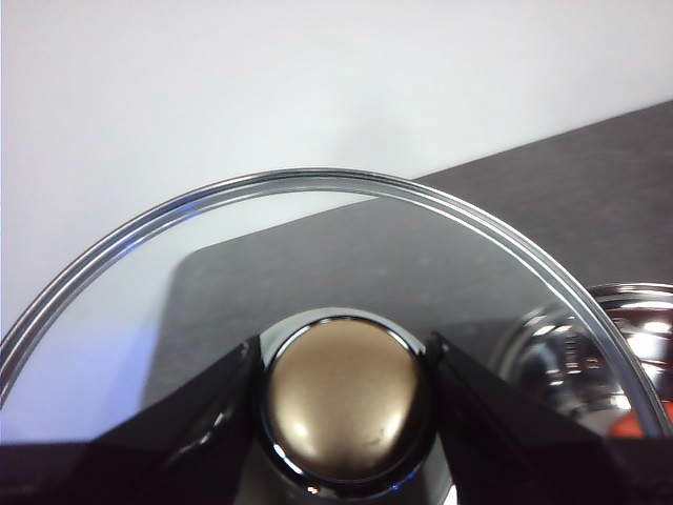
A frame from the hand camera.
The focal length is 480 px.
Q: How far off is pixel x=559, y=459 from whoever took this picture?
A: 6.7 centimetres
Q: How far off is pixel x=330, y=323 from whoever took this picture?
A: 11.9 centimetres
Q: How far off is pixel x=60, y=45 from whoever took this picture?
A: 62.9 centimetres
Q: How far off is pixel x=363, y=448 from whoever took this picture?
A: 10.3 centimetres
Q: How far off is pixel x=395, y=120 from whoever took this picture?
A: 76.1 centimetres
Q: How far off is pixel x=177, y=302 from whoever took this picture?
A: 72.2 centimetres
